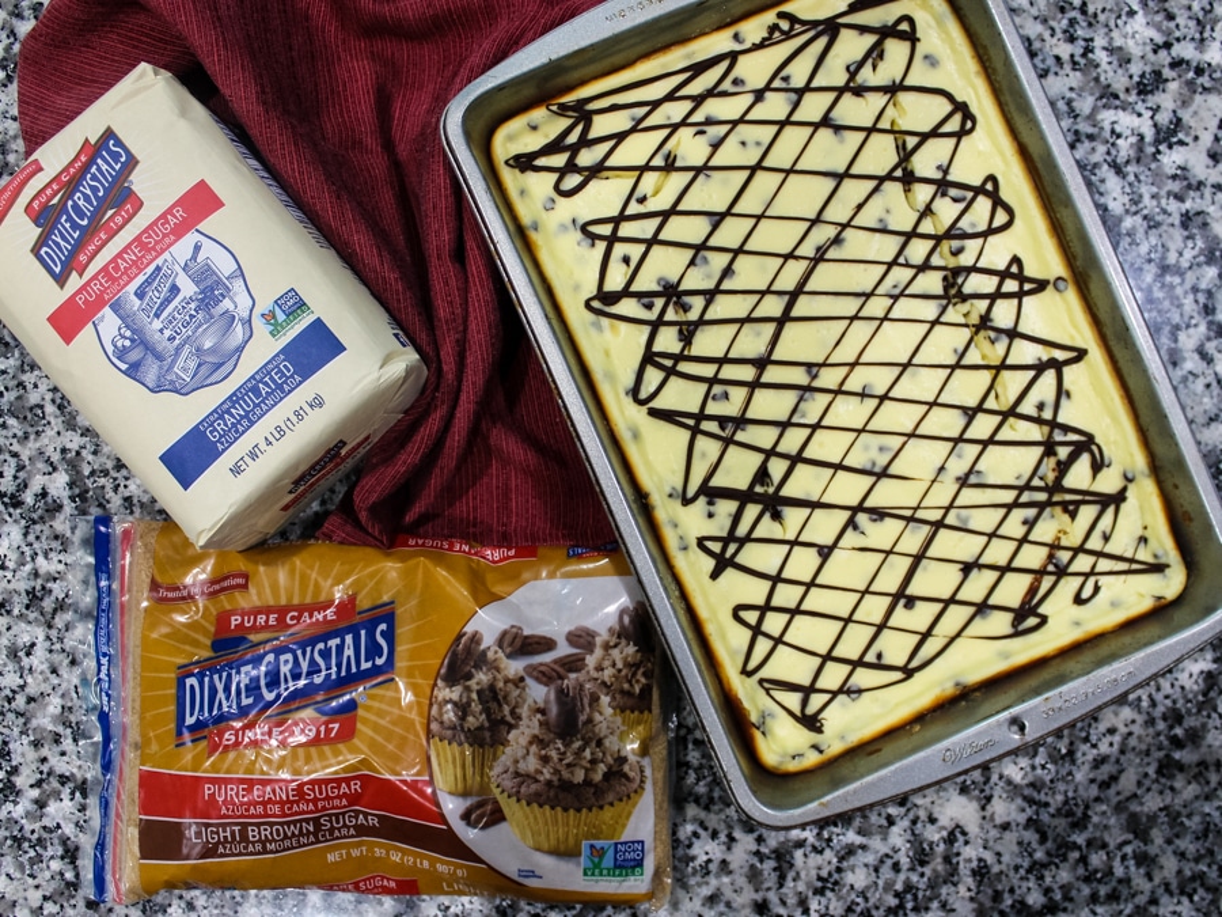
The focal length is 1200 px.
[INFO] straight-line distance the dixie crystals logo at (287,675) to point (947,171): 34 cm
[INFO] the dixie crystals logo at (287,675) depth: 52 cm
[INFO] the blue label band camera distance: 47 cm
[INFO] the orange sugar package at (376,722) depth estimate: 52 cm
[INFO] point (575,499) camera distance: 53 cm
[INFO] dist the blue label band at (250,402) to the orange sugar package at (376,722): 15 cm
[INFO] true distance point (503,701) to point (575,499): 9 cm
